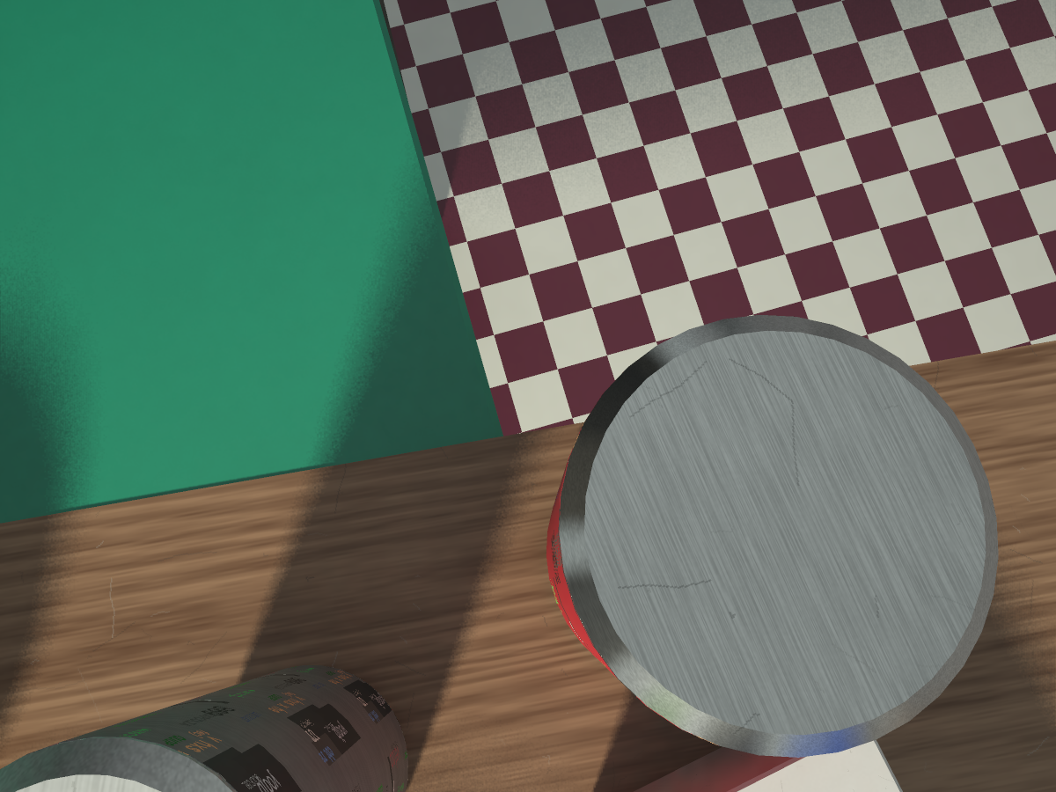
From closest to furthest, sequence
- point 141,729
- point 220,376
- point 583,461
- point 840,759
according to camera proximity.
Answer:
1. point 141,729
2. point 583,461
3. point 840,759
4. point 220,376

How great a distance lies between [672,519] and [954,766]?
15.4cm

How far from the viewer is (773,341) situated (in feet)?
0.526

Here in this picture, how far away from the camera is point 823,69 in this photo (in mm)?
1157

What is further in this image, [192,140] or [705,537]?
[192,140]

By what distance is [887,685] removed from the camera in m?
0.149

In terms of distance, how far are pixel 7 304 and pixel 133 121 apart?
0.067m

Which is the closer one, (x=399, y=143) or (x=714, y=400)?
(x=714, y=400)

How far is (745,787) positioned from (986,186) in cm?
109.7

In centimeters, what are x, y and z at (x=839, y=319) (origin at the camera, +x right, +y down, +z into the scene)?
(36.2, -8.9, 109.1)

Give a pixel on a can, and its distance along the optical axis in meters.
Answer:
(775, 537), 0.154 meters

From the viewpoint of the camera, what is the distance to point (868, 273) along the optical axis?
3.619 ft

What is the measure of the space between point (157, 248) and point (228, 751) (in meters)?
0.184

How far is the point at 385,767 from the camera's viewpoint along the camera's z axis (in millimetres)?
212

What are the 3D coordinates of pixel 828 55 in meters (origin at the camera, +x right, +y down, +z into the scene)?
(0.372, -0.421, 1.160)

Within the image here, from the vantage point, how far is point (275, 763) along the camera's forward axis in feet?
0.485

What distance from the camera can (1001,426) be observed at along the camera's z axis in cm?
26.9

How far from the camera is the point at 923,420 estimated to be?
0.517 ft
